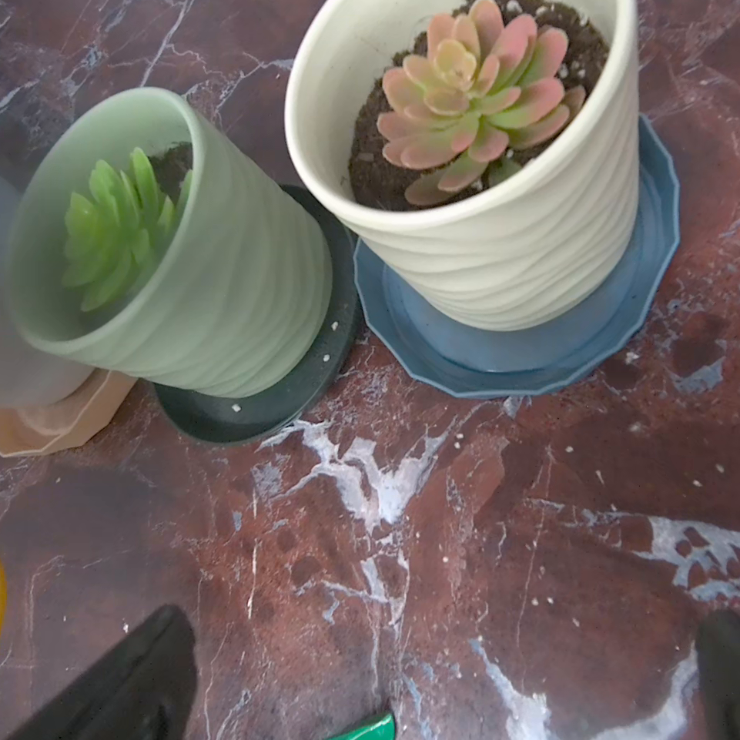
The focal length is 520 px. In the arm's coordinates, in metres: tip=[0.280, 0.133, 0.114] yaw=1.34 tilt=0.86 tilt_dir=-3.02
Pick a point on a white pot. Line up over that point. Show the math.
White pot: at (503, 256)
Spot straight below the gripper: (557, 577)
Gap right in the picture ≈ 0.005 m (measured parallel to the ground, though from here the point appears left of the landing spot)
Gap up in the picture ≈ 0.084 m
Picture right, in the arm's axes = (cos(yaw), sin(yaw)) = (cos(1.34), sin(1.34)) = (0.229, 0.973)
Picture up, in the arm's axes = (-sin(yaw), cos(yaw)) = (-0.973, 0.229)
Move = gap right × picture right + gap up × picture up = 0.005 × (0.229, 0.973) + 0.084 × (-0.973, 0.229) = (-0.081, 0.024) m
Goal = tip + move = (0.280, 0.133) + (-0.081, 0.024) = (0.199, 0.157) m
Length of the move = √((-0.081)² + 0.024²) = 0.084 m
Lined up before the move (within 0.02 m)? 0.084 ≥ 0.02, so no
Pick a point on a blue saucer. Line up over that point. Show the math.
Blue saucer: at (472, 362)
Spot straight below the gripper: (557, 577)
Gap right in the picture ≈ -0.029 m
Gap up in the picture ≈ 0.077 m
Picture right, in the arm's axes = (cos(yaw), sin(yaw)) = (cos(1.34), sin(1.34)) = (0.229, 0.973)
Picture up, in the arm's axes = (-sin(yaw), cos(yaw)) = (-0.973, 0.229)
Move = gap right × picture right + gap up × picture up = -0.029 × (0.229, 0.973) + 0.077 × (-0.973, 0.229) = (-0.082, -0.011) m
Goal = tip + move = (0.280, 0.133) + (-0.082, -0.011) = (0.198, 0.122) m
Length of the move = √((-0.082)² + (-0.011)²) = 0.083 m
Lined up before the move (within 0.02 m)? 0.083 ≥ 0.02, so no
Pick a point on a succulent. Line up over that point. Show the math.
Succulent: at (477, 99)
Spot straight below the gripper: (557, 577)
Gap right in the picture ≈ 0.002 m
Gap up in the picture ≈ 0.128 m
Picture right, in the arm's axes = (cos(yaw), sin(yaw)) = (cos(1.34), sin(1.34)) = (0.229, 0.973)
Picture up, in the arm's axes = (-sin(yaw), cos(yaw)) = (-0.973, 0.229)
Move = gap right × picture right + gap up × picture up = 0.002 × (0.229, 0.973) + 0.128 × (-0.973, 0.229) = (-0.124, 0.031) m
Goal = tip + move = (0.280, 0.133) + (-0.124, 0.031) = (0.156, 0.164) m
Length of the move = √((-0.124)² + 0.031²) = 0.128 m
Lined up before the move (within 0.02 m)? 0.128 ≥ 0.02, so no
